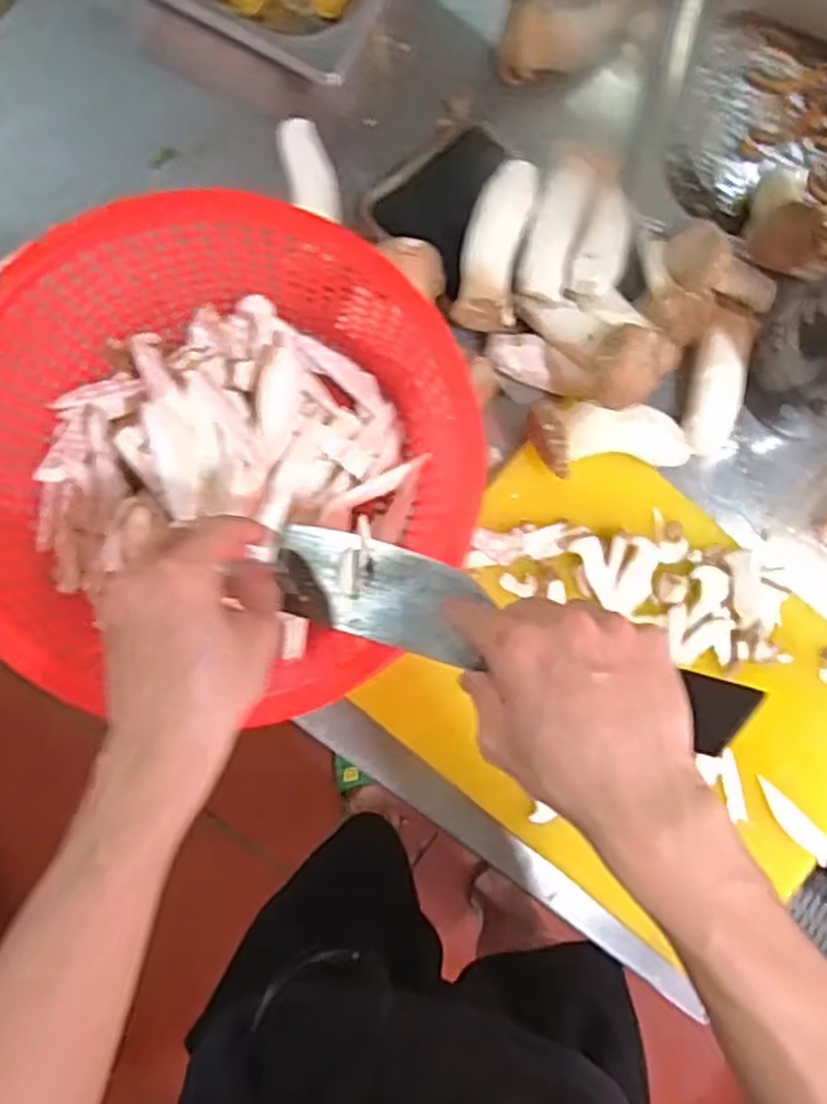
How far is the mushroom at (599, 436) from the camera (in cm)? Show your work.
Opposite edges: (528, 437), (686, 438)
Physical size ≈ 12.5 cm
Size in pixels = sqrt((686 - 528)^2 + (438 - 437)^2) = 158 px
Focal length ≈ 810 px
Depth = focal length * physical size / size in pixels = 810 * 12.5 / 158 = 64.1 cm
